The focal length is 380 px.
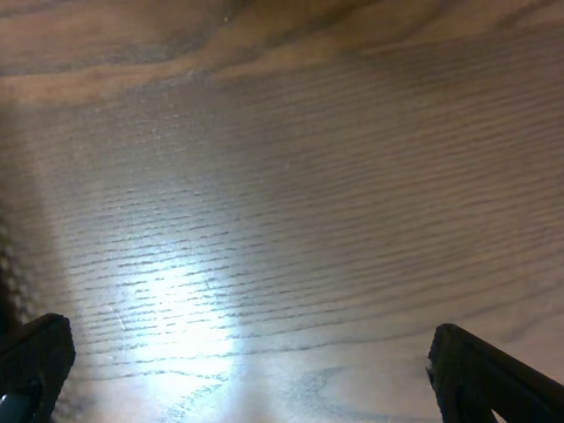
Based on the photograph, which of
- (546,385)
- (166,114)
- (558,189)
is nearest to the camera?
(546,385)

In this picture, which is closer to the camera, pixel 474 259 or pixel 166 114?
pixel 166 114

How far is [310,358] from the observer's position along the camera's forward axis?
0.239 meters

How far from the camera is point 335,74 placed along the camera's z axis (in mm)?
196

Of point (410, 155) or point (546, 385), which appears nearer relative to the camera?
point (546, 385)

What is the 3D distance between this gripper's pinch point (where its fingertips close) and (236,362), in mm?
155

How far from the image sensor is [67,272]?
213 millimetres

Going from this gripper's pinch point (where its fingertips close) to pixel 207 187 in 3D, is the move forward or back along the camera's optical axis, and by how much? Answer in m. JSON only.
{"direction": "forward", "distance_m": 0.112}

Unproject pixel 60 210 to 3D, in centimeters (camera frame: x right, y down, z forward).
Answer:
(-12.5, 0.0, 20.3)

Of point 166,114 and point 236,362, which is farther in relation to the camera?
point 236,362

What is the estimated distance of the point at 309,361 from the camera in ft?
0.785

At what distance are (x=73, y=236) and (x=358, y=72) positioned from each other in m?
0.180

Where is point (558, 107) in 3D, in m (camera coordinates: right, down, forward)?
(0.142, -0.054, 0.209)

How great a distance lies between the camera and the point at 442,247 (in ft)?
0.738

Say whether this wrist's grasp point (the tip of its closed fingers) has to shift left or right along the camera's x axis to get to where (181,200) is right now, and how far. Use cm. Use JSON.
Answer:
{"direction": "left", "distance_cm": 4.7}

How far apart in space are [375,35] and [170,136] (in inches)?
4.54

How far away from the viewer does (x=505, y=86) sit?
0.204 metres

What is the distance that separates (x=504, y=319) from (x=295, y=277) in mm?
129

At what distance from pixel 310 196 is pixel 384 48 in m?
0.083

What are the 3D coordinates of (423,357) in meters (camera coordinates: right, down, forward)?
(0.087, 0.091, 0.244)

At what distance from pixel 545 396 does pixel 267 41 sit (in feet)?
0.577

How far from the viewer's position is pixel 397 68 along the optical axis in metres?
0.197

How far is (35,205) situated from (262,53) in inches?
5.88

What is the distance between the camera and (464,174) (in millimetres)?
214

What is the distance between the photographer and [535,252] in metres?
0.229

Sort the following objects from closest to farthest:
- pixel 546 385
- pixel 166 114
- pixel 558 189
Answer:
pixel 546 385 → pixel 166 114 → pixel 558 189

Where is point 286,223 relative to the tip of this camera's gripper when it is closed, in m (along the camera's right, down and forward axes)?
(0.011, -0.028, 0.120)
